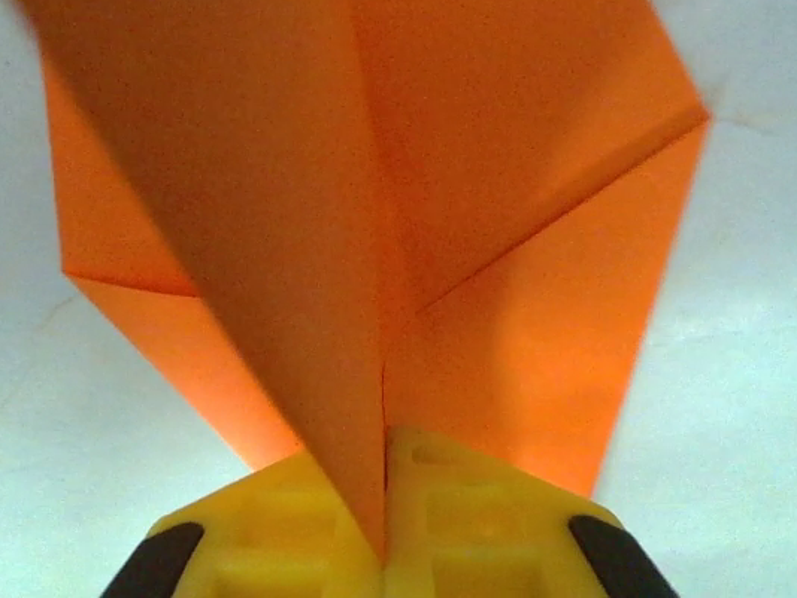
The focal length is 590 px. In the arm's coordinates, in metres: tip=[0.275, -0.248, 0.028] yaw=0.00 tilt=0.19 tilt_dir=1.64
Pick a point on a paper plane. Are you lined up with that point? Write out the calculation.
Paper plane: at (391, 151)
Where the gripper would land: (387, 425)
Gap right in the picture ≈ 0.001 m
Gap up in the picture ≈ 0.048 m
Picture right, in the arm's axes = (cos(yaw), sin(yaw)) = (cos(0.00), sin(0.00)) = (1.000, 0.000)
Picture up, in the arm's axes = (-sin(yaw), cos(yaw)) = (0.000, 1.000)
Move = gap right × picture right + gap up × picture up = 0.001 × (1.000, 0.000) + 0.048 × (0.000, 1.000) = (0.001, 0.048) m
Target = tip + move = (0.275, -0.248) + (0.001, 0.048) = (0.276, -0.200) m
Distance to move = √(0.001² + 0.048²) = 0.048 m
Lined up (within 0.02 m)? 0.048 ≥ 0.02, so no
